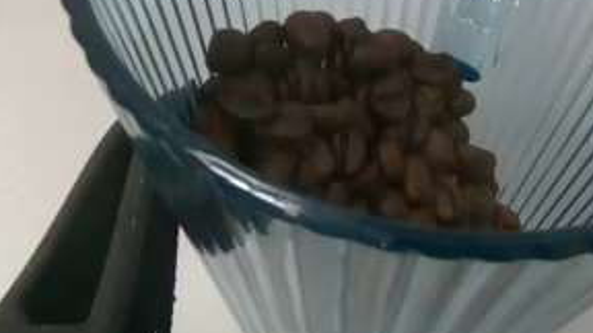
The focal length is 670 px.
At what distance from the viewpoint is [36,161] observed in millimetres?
193

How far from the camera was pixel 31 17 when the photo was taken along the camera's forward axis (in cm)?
21.3

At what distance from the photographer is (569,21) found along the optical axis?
0.127m

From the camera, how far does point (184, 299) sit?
0.182 metres

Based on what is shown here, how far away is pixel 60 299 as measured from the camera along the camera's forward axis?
0.280ft

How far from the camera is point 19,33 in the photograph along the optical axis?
0.210m

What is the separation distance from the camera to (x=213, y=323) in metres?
0.180

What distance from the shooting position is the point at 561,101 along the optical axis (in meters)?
0.132

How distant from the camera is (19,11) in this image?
21.4cm

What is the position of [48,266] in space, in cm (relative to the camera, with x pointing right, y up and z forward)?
(-3.1, -1.2, 8.6)
